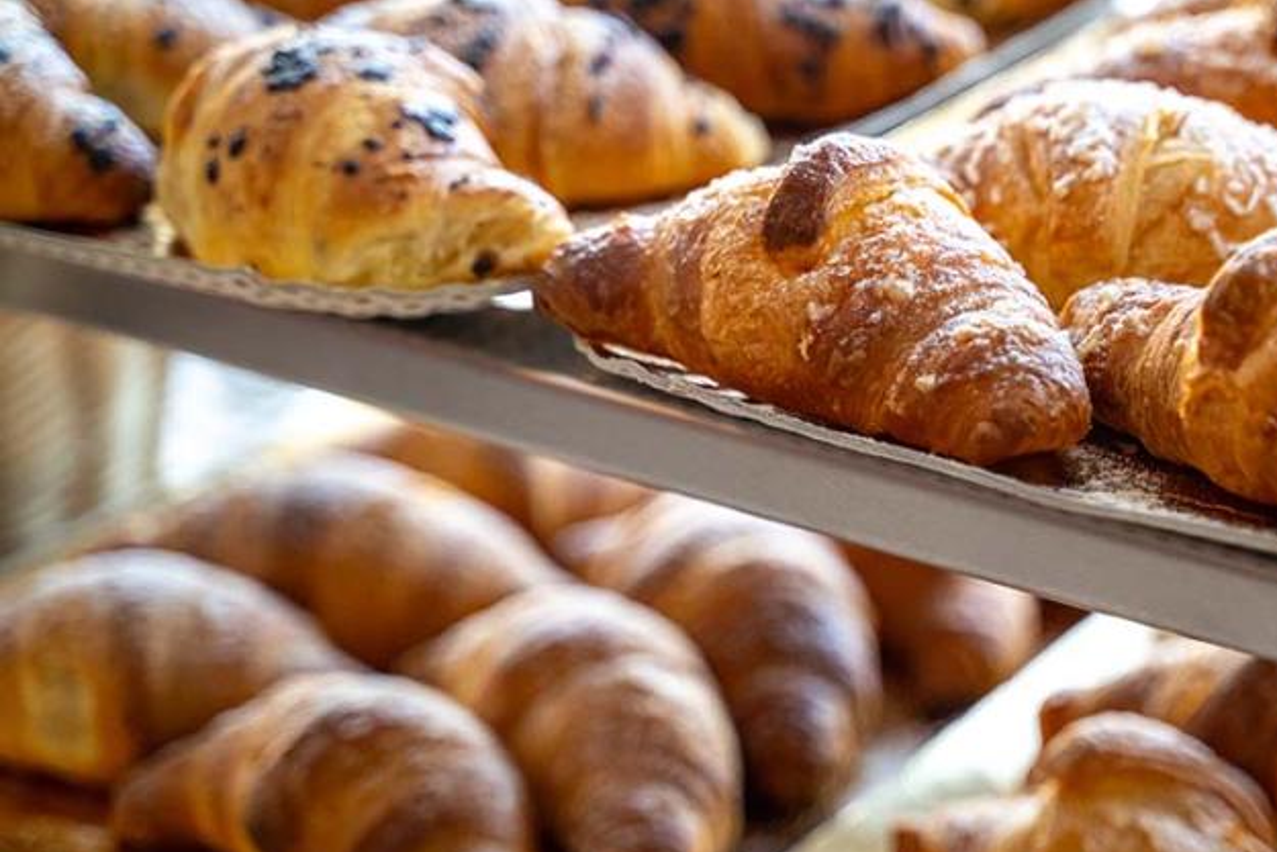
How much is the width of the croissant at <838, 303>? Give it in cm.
6.7
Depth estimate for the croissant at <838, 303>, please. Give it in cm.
84.6
